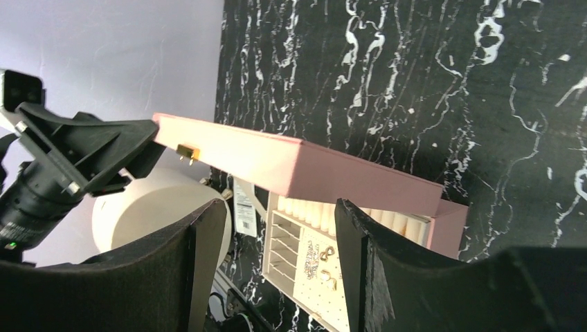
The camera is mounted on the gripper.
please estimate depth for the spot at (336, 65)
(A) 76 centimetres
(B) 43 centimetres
B
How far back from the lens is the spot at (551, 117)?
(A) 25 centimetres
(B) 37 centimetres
A
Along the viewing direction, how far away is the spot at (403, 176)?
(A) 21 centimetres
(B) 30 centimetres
A
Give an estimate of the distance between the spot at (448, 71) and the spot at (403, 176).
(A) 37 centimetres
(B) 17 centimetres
B
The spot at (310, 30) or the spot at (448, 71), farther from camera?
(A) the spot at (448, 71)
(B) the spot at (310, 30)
B
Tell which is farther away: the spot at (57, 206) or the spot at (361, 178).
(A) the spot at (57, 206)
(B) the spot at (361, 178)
A
